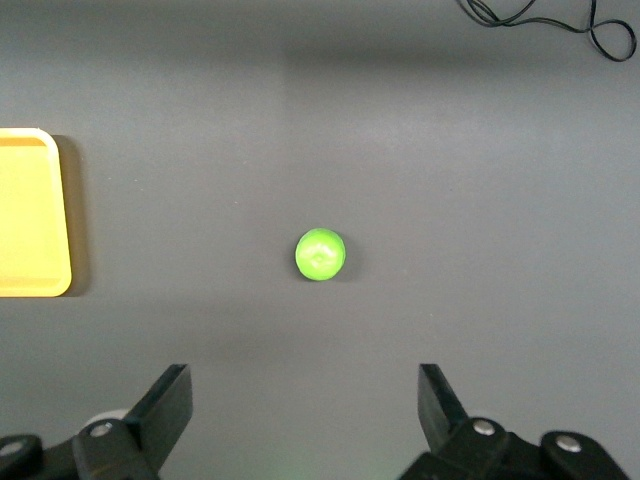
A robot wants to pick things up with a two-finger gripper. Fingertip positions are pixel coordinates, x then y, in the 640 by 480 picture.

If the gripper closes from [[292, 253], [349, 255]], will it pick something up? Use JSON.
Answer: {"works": true}

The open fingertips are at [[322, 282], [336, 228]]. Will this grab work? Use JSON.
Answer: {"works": true}

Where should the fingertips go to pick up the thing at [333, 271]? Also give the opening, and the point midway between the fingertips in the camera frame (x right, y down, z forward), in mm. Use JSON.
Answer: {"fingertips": [[291, 248], [349, 260]], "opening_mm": 90, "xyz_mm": [-3, 20, 597]}

